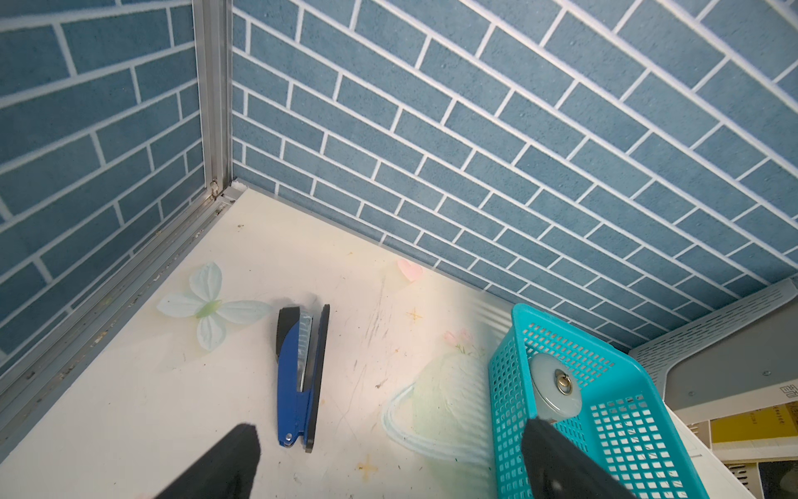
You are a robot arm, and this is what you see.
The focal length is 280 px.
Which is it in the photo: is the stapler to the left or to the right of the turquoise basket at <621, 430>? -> left
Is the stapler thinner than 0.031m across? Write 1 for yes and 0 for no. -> 0
